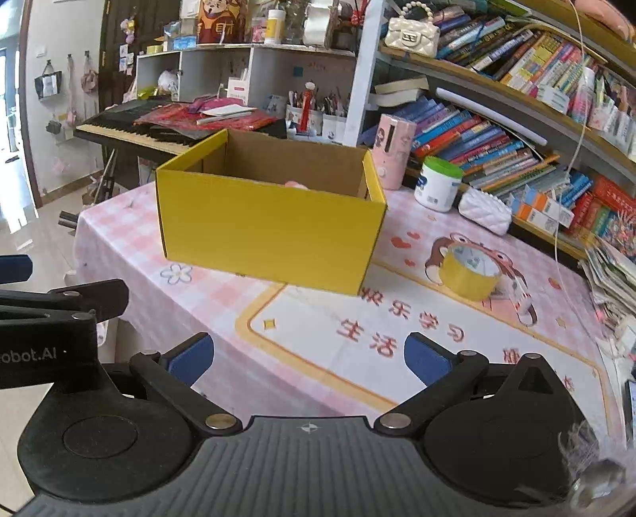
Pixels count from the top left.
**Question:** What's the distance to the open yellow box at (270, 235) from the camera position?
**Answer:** 0.30 m.

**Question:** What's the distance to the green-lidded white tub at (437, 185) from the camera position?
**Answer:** 0.56 m.

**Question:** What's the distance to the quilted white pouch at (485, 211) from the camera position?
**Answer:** 0.55 m.

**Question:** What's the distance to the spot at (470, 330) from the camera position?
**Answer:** 0.32 m.

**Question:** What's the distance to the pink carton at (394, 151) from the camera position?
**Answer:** 0.59 m.

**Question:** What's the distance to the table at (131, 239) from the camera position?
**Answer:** 0.36 m.

